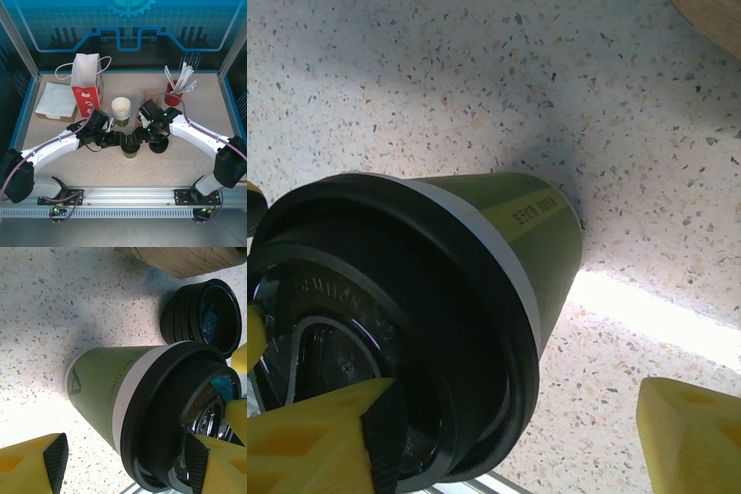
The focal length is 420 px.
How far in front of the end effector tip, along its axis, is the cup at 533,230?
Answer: 5.2 centimetres
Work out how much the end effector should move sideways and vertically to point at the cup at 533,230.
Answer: right by 0.5 centimetres; up by 1.8 centimetres
